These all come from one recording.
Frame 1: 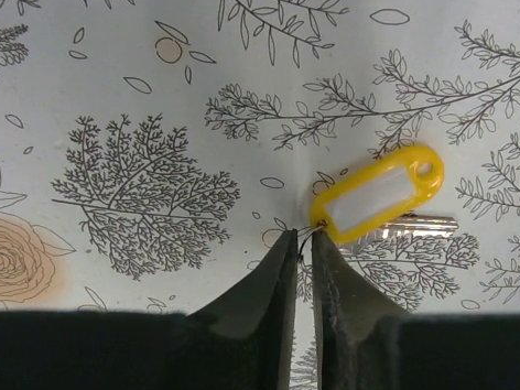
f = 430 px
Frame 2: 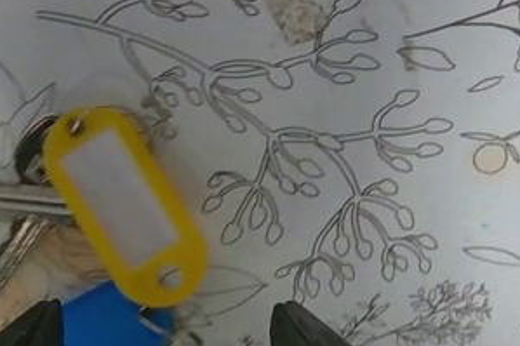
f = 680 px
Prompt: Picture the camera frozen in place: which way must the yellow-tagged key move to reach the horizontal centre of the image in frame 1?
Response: left

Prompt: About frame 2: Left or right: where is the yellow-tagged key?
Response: left

